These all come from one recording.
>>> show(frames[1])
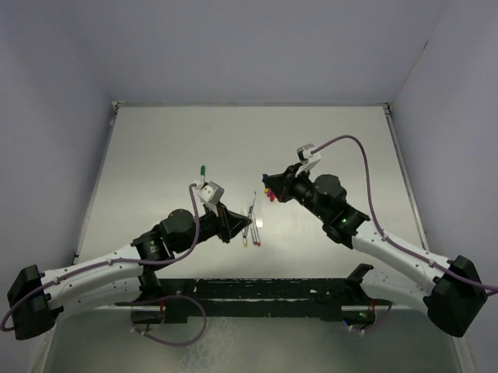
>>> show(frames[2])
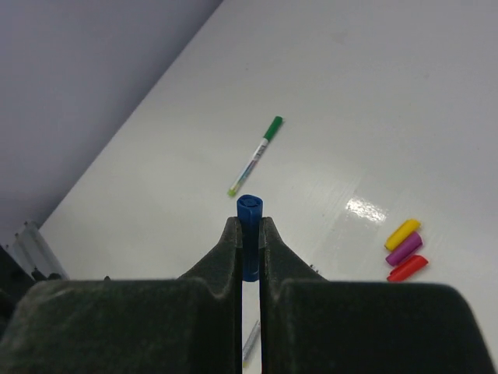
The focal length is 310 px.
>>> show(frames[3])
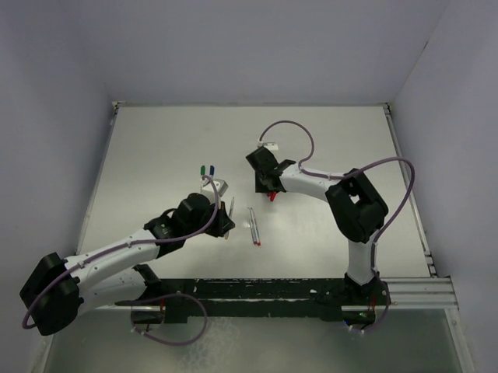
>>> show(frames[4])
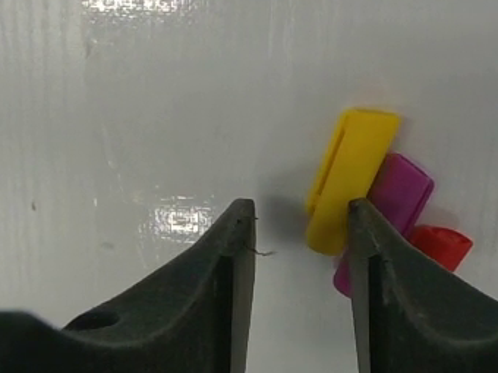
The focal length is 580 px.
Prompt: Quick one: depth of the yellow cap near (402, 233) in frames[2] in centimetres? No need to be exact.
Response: The yellow cap near (402, 233) in frames[2] sits about 32 cm away.

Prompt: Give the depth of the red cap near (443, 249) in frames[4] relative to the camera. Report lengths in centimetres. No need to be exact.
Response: Around 15 cm.

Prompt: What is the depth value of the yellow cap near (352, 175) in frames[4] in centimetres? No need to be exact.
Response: That's 15 cm.

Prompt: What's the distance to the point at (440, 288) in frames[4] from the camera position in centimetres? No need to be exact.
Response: Somewhere near 9 cm.

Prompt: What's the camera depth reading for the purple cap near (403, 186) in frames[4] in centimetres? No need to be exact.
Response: 15 cm or so.

